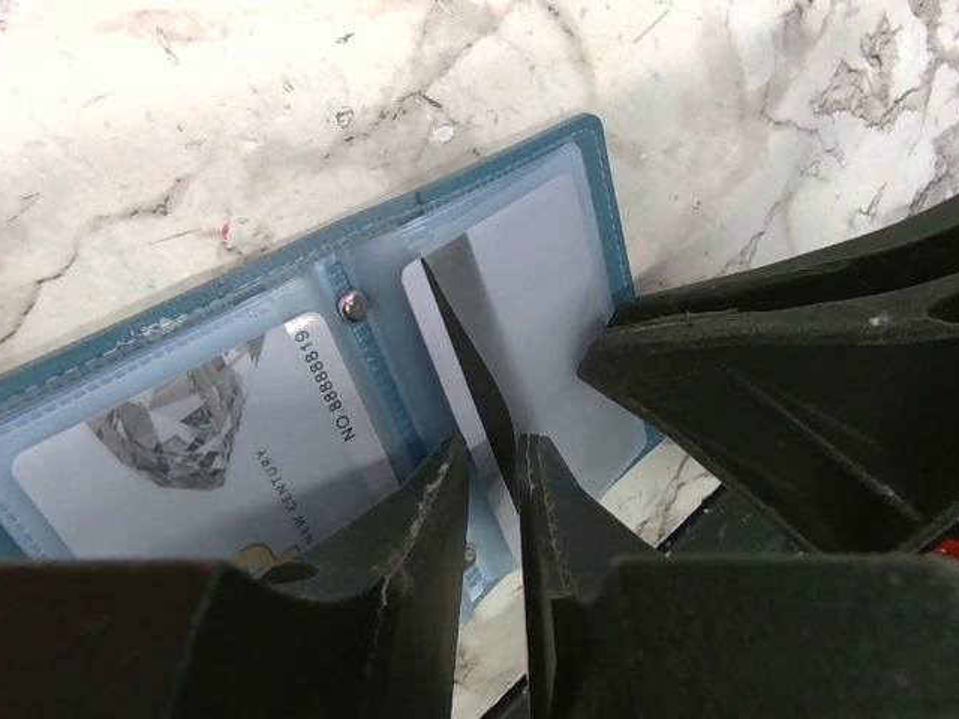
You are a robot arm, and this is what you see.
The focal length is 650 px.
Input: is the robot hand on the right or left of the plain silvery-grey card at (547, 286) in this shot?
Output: left
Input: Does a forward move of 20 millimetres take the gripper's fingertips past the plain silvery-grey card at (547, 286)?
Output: no
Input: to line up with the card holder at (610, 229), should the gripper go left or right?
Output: right
